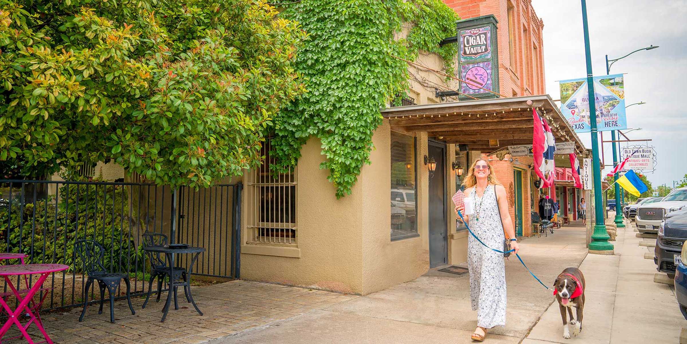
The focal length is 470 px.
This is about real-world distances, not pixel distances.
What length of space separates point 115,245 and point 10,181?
5.54 metres

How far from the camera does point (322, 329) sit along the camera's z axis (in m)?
5.37

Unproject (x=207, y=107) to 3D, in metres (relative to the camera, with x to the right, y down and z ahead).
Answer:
(-1.40, -0.66, 4.78)

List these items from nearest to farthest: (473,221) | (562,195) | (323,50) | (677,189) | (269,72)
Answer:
(473,221) → (269,72) → (323,50) → (677,189) → (562,195)

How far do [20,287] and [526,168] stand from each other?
17398 millimetres

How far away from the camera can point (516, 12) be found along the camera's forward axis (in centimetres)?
1603

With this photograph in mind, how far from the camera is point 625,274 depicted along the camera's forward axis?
9.31 meters

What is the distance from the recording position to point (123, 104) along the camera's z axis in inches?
183

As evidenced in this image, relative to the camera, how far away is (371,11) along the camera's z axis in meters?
7.51

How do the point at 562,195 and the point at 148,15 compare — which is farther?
the point at 562,195

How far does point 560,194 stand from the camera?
30891mm

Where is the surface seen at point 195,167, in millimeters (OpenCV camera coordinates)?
(-1668, -53, 5238)

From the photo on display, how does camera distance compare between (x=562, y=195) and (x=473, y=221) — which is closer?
(x=473, y=221)

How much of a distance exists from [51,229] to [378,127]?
9.71 metres

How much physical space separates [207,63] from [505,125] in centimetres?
507

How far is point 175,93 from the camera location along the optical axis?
4520mm

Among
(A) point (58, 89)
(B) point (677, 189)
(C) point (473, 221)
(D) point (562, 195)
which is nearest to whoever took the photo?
(A) point (58, 89)

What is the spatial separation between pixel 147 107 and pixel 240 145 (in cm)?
137

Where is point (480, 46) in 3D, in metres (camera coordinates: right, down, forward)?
(2.90, -2.65, 9.84)

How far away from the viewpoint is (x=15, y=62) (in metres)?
4.05

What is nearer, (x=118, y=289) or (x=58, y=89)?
(x=58, y=89)

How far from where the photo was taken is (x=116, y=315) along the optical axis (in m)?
6.08

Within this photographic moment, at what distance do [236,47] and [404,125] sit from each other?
3.40 meters
